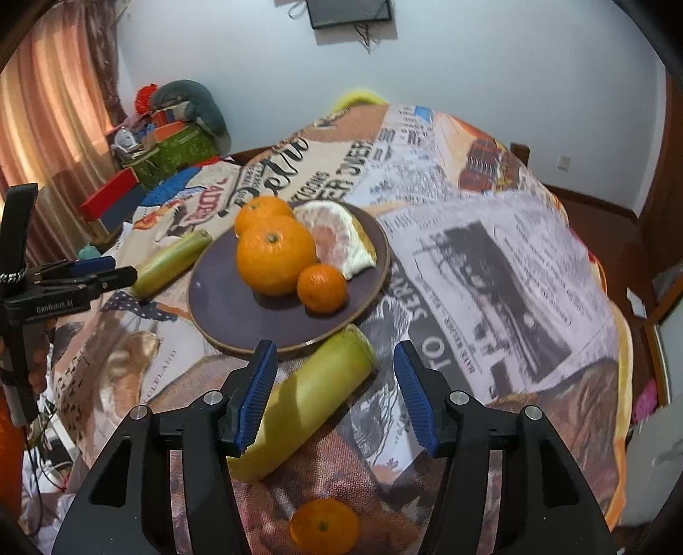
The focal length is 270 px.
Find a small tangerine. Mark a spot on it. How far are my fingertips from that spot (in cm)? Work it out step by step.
Where the fingertips would meet: at (335, 356), depth ≈ 12.9 cm
Small tangerine: at (321, 287), depth ≈ 18.3 cm
Forward = object depth - fingertip depth = 18.3 - 12.9 = 5.4 cm
Right of the fingertips ≈ -0.9 cm
Down from the fingertips ≈ -3.4 cm
Straight-line distance = √(forward² + right² + down²) = √(5.4² + (-0.9)² + (-3.4)²) = 6.4 cm
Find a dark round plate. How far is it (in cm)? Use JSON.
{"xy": [239, 312], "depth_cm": 21.9}
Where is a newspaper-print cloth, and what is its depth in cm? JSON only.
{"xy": [491, 265], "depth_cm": 21.6}
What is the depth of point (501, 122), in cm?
101.3
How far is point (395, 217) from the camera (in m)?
0.27
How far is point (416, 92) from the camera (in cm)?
105.4
